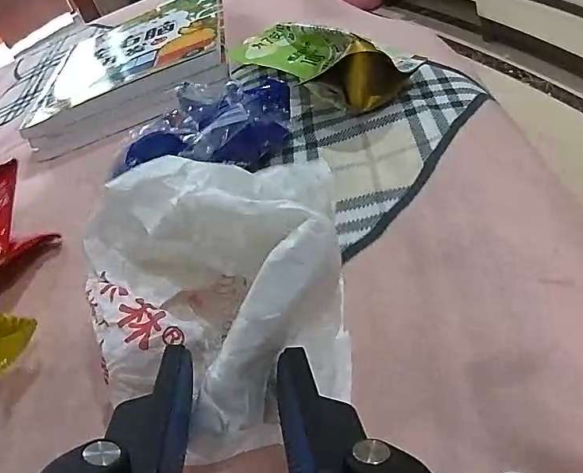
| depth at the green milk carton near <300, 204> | not in this picture |
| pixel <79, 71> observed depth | 36.5 cm |
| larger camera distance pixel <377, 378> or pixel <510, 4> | pixel <510, 4> |
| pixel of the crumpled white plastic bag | <220, 261> |
